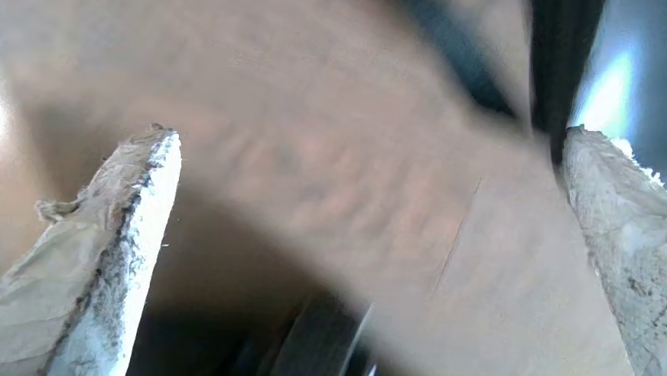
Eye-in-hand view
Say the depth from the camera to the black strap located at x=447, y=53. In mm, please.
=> 277 millimetres
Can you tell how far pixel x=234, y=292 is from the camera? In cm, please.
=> 56.1 centimetres
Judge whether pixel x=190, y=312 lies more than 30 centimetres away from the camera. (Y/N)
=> Y
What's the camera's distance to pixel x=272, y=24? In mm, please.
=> 310 millimetres
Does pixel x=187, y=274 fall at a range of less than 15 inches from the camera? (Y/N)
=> N
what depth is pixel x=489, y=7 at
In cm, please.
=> 25.0 centimetres
